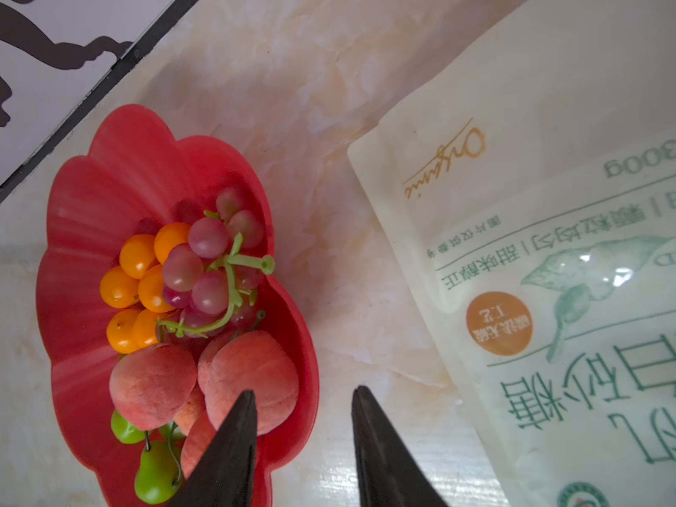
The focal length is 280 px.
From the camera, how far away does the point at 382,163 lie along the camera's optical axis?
0.14m

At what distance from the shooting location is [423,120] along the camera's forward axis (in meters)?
0.12

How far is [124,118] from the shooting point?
0.496ft

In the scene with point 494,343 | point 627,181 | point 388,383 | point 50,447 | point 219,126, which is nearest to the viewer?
point 627,181

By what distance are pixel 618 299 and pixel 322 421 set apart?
152mm

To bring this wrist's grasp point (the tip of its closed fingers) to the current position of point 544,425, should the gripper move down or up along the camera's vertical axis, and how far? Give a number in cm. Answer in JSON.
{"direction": "down", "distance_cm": 2.0}

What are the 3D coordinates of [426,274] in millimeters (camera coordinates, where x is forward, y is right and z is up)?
(143, 41, -9)

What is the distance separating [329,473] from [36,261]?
15.60 inches

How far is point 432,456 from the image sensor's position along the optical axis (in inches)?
6.24

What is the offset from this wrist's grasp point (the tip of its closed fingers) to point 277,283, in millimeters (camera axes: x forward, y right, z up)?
(30, -15, 34)

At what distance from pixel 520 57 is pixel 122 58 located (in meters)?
0.33

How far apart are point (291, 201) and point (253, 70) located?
86mm

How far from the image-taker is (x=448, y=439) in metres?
0.15

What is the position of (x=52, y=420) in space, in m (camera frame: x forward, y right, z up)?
(0.313, -0.347, -0.191)

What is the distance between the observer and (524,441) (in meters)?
0.14

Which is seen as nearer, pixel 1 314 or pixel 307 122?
pixel 307 122

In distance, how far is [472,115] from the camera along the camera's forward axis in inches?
4.55

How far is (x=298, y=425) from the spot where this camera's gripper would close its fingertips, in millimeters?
42

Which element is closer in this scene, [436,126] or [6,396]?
[436,126]

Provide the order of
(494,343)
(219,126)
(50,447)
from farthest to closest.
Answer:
(50,447) → (219,126) → (494,343)

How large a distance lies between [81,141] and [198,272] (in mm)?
257

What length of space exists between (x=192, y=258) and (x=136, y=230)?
0.432 ft

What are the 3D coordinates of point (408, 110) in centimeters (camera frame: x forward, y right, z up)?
(12.5, 3.0, 5.8)

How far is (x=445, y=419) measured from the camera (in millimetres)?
154

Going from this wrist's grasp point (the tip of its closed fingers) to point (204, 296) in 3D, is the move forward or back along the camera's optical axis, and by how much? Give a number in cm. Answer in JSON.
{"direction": "forward", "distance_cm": 2.4}

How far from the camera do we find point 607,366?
0.12 metres
